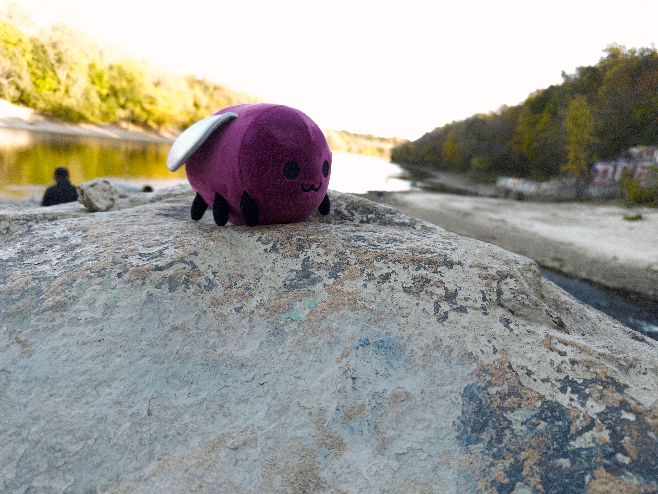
| camera depth of the purple plush toy located at (255, 165) | 42.3 centimetres |
| the small rock located at (97, 195) depth value | 60.7 centimetres |
| line length the purple plush toy located at (255, 165) to the spot at (361, 301) | 18.2 centimetres |
| camera range to the plush toy's white wing located at (194, 139) | 43.7 centimetres |
| the spot at (239, 283) observed depth | 35.4 centimetres |
| the spot at (216, 332) depth from viewpoint | 31.8 centimetres |
| the spot at (361, 301) observed depth | 33.2 centimetres |
